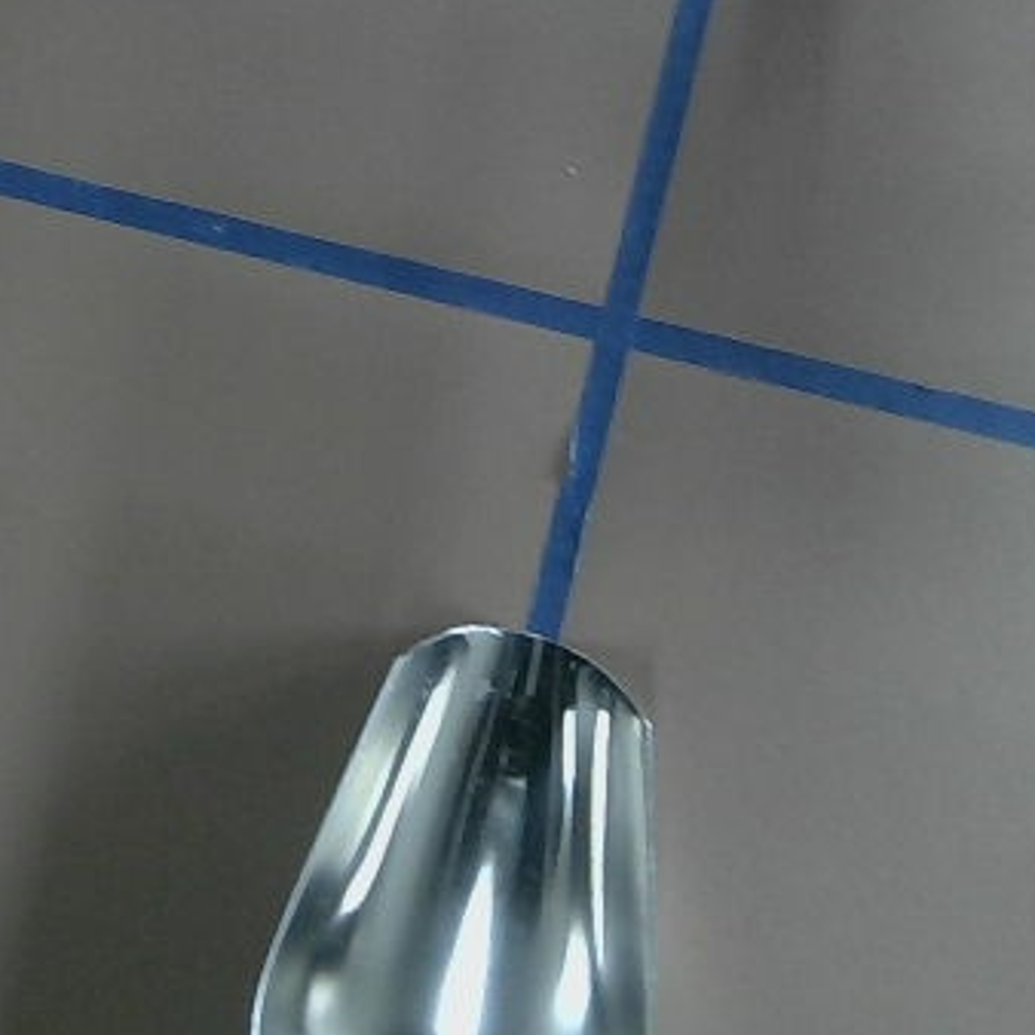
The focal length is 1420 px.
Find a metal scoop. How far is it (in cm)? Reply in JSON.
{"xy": [457, 966], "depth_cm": 36.1}
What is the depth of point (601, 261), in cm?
40.6
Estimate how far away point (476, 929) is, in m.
0.363
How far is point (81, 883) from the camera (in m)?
0.391
